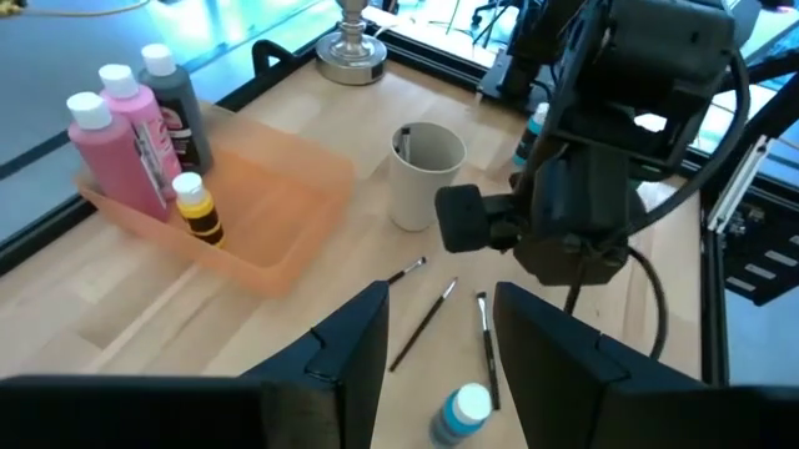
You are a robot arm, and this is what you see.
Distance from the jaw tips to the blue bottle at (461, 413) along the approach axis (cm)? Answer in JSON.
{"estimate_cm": 14.0}
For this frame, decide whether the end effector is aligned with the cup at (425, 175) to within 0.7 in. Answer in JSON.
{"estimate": false}
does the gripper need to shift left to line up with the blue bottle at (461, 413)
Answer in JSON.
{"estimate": false}
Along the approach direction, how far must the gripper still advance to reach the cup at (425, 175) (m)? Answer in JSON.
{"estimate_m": 0.323}
